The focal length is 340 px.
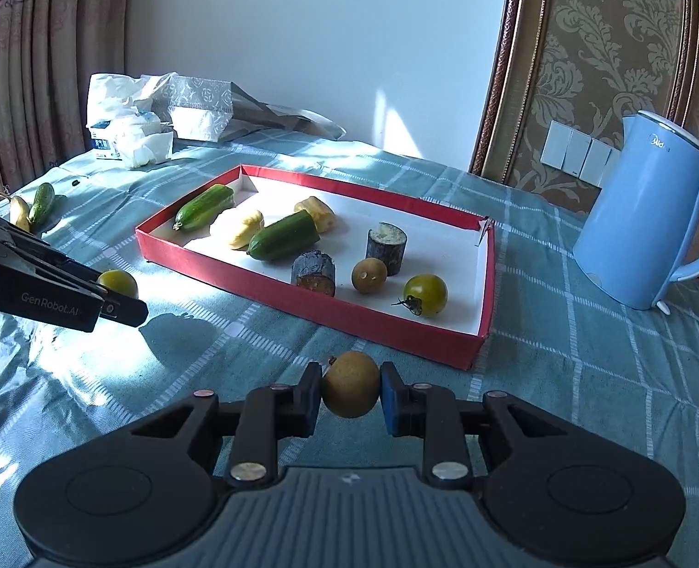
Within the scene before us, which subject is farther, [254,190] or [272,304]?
[254,190]

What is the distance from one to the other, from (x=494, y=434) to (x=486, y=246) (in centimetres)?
28.8

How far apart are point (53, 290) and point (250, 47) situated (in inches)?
35.80

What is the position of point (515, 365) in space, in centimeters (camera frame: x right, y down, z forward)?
(13.2, 6.5, 24.5)

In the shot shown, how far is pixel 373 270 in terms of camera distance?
276 millimetres

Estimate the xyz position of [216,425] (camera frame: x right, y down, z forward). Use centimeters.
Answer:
(-3.5, 3.7, 8.1)

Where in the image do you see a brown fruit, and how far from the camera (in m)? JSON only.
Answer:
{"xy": [351, 383], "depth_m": 0.125}

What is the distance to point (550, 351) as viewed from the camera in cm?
25.9

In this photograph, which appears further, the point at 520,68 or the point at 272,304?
the point at 520,68

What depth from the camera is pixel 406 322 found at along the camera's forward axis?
8.77 inches

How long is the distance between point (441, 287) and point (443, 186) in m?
0.296

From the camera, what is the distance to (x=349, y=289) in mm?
290

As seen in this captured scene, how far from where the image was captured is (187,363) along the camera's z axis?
21.7 cm

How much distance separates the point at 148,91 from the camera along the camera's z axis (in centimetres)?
53.8

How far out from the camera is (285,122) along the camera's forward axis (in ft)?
2.238

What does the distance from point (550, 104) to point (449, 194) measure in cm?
30.7

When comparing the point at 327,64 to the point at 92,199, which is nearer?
the point at 92,199

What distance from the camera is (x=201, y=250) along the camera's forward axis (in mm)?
313
